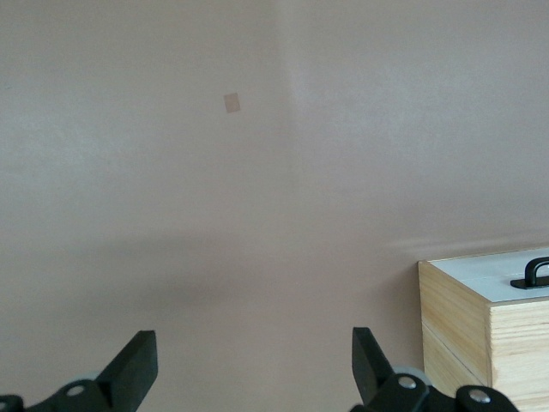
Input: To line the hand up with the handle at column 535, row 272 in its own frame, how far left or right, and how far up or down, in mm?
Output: Right by 349 mm, down by 43 mm
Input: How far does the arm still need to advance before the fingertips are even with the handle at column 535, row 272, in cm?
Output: Approximately 26.6 cm
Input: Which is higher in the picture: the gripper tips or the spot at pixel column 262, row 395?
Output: The gripper tips
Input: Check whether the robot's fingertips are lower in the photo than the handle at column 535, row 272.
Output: Yes
